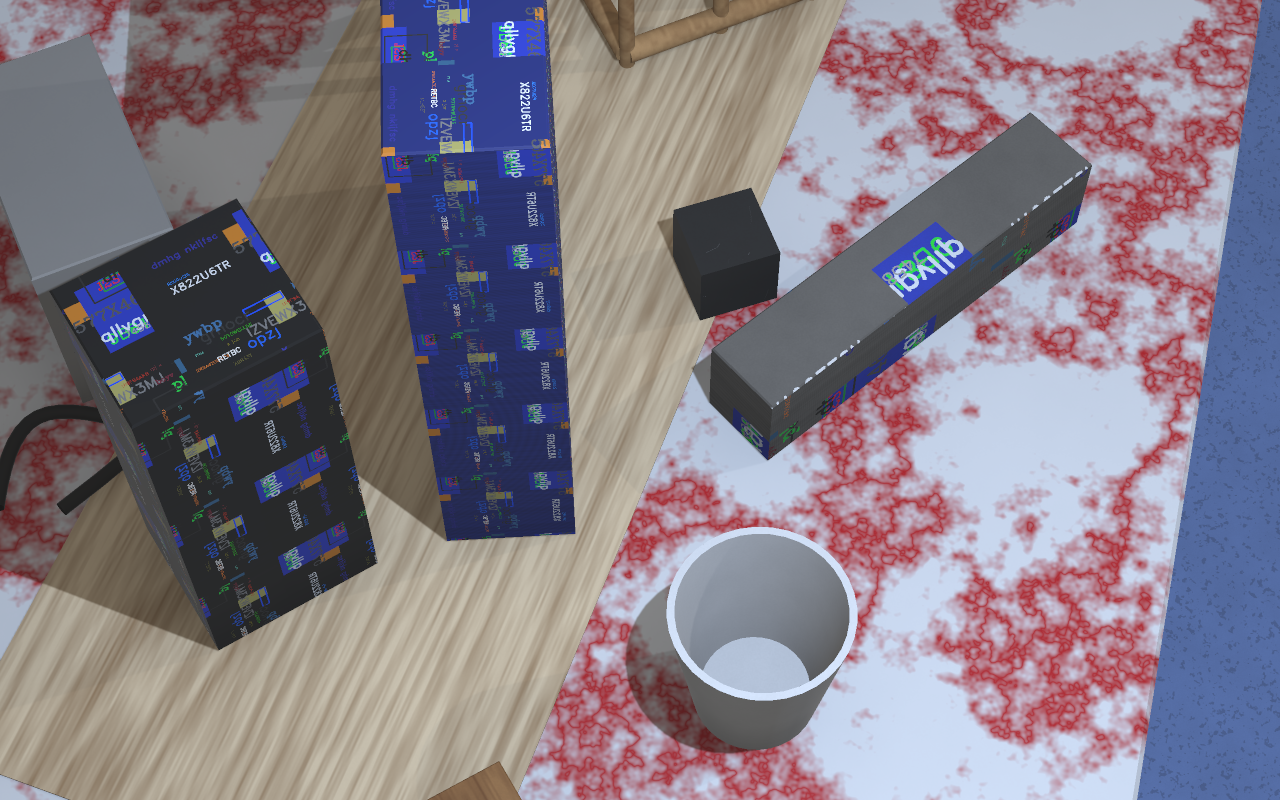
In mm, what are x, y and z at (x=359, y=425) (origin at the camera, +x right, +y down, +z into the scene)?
(-122, 11, 1019)

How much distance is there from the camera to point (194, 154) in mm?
1093

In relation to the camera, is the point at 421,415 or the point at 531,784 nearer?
the point at 531,784

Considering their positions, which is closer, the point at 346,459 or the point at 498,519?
the point at 346,459

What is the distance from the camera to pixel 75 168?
96.7 cm

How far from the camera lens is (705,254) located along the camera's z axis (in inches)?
40.10

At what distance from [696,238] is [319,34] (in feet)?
0.762

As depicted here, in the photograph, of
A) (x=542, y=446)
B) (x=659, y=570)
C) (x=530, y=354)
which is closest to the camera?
(x=530, y=354)

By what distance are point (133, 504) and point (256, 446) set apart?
162 millimetres

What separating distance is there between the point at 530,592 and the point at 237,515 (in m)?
0.143

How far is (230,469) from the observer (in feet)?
2.826

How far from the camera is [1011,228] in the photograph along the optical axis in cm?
101.7

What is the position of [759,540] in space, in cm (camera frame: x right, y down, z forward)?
(4.6, 5.4, 91.0)

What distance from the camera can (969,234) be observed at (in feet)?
3.321

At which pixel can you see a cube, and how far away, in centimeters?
(725, 253), 101.9 centimeters

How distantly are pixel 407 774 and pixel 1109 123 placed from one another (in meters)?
0.448

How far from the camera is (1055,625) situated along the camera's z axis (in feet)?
3.183

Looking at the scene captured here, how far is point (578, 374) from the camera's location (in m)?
1.031
